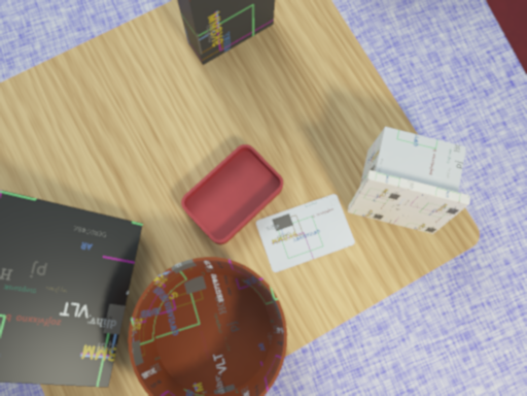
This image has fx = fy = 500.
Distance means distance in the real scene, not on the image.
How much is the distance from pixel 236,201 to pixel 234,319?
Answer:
0.11 m.
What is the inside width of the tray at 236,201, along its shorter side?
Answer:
0.06 m.
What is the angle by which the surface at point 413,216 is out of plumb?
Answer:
10 deg.
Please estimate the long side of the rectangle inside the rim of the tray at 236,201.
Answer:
0.09 m.
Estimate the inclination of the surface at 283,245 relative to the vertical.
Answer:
90 deg.
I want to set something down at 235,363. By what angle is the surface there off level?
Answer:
0 deg.
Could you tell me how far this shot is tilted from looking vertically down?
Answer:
12 deg.
